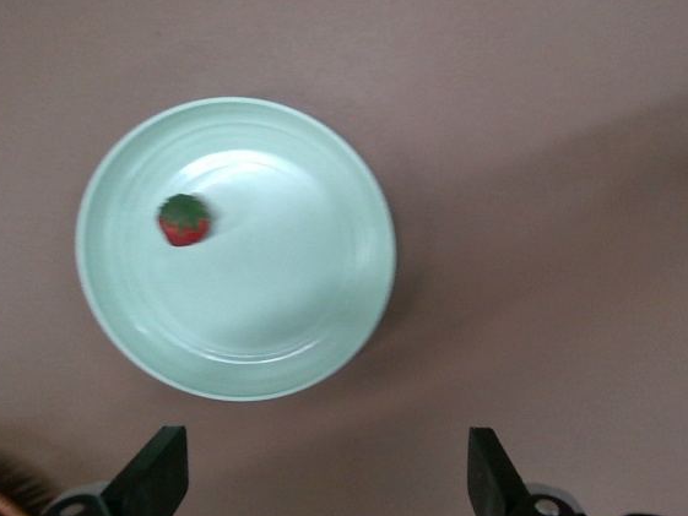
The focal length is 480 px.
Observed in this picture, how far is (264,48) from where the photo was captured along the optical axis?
0.303 m

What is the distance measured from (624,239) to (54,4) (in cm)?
40.9

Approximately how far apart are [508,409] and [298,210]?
0.220 meters

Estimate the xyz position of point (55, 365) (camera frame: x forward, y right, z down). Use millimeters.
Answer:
(339, -203, 76)

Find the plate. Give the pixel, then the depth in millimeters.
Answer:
[288, 282], 326 millimeters

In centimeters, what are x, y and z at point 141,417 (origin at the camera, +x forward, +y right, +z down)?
(35.0, -14.7, 11.6)

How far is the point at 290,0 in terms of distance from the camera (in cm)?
29.8

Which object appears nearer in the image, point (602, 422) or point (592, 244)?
point (592, 244)

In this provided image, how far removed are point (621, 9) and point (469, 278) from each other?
205 mm

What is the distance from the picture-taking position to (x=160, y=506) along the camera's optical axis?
0.131 metres

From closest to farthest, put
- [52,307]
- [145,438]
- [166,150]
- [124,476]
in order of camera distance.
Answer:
[124,476] → [166,150] → [52,307] → [145,438]

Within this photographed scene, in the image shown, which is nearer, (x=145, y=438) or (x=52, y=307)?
(x=52, y=307)

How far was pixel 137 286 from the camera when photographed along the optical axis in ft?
1.037

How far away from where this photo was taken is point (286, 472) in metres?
0.364

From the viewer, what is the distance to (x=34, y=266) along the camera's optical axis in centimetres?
32.5

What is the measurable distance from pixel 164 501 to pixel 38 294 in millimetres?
254

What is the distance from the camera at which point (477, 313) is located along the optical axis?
34.4 centimetres

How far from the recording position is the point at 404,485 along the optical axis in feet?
1.215
